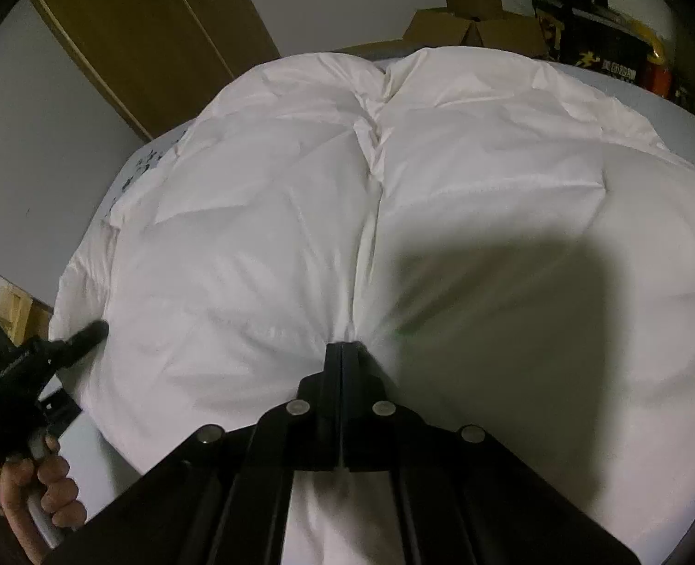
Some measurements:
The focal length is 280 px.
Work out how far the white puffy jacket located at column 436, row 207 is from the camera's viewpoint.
About 5.0in.
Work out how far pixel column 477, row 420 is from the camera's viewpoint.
About 3.4in.
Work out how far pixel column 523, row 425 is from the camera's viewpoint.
About 3.2in.
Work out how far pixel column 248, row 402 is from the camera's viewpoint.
About 4.4in.
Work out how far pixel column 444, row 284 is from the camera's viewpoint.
About 4.3in.
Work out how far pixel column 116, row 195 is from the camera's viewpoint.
About 16.3in.
